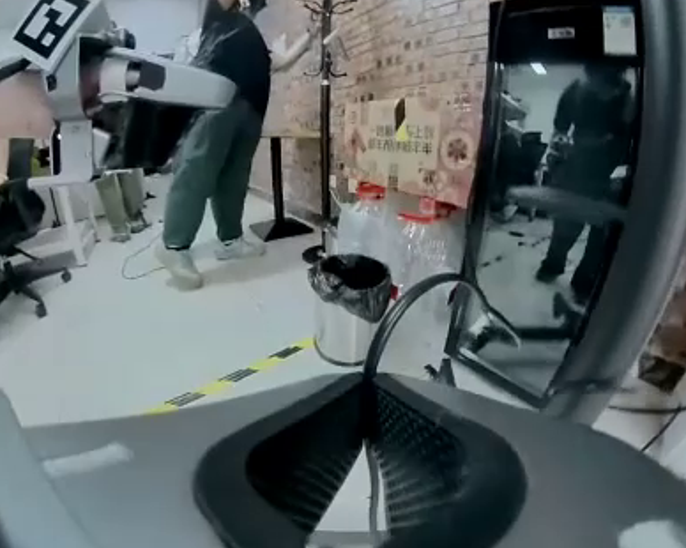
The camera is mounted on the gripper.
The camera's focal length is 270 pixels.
Q: Is it more than 500 mm from the camera to the coat rack @ (326, 68)? Reply YES or NO.
A: YES
Q: I wonder if the person @ (214, 128) is further away from the camera than the spot at (580, 170). Reply YES or NO.
A: YES
Q: What's the straight distance from the coat rack @ (326, 68) over to the spot at (255, 64)?
A: approx. 336 mm
Q: Is the camera more than 600 mm away from the spot at (255, 64)? Reply YES or NO.
A: YES
Q: What's the camera's distance to the spot at (264, 32)?
A: approx. 2012 mm
Q: By what amount is the spot at (239, 289) deeper than the spot at (607, 195)?
A: approx. 871 mm
Q: distance from camera to the spot at (246, 280)?
A: approx. 1293 mm
Q: does the spot at (381, 80) exceed 3000 mm in distance from the camera
Reply YES or NO.
A: NO
